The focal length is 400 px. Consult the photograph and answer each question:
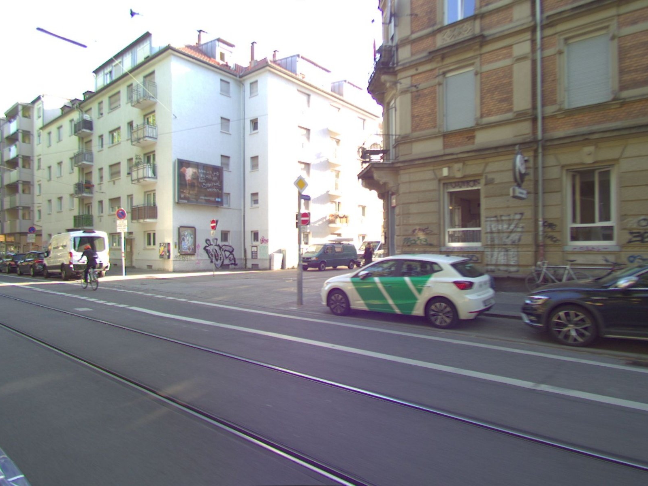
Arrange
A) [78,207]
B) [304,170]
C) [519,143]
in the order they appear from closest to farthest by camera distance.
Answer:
[519,143] → [304,170] → [78,207]

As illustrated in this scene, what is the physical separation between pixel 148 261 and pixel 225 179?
790 centimetres

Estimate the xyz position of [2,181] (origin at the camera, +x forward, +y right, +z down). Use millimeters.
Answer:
(47739, -39630, -7319)

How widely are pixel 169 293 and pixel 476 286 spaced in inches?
422

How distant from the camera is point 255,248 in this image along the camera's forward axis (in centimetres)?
2958

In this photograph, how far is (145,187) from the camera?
92.7 feet

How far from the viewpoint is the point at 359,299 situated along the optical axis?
30.8 feet

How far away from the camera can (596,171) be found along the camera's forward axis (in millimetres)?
12572

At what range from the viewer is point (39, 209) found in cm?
4288

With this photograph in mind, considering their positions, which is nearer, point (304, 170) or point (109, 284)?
point (109, 284)

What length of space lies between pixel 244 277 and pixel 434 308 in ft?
53.3

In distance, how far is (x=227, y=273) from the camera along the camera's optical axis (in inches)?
1042

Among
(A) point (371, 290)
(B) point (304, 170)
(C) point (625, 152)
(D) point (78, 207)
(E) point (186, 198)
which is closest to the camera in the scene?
(A) point (371, 290)

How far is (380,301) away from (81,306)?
316 inches

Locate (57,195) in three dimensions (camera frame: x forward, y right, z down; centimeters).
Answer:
(3875, -2644, -456)

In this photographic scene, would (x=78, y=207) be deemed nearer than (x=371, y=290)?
No

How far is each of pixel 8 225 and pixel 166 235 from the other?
1261 inches

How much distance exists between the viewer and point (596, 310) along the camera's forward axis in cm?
673

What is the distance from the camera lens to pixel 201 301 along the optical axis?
40.5 ft

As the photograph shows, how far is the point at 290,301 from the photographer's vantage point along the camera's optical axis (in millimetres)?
12354

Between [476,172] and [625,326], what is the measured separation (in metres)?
8.19

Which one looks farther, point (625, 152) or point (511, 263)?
point (511, 263)

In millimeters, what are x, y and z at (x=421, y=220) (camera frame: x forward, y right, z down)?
(15034, 3577, -803)
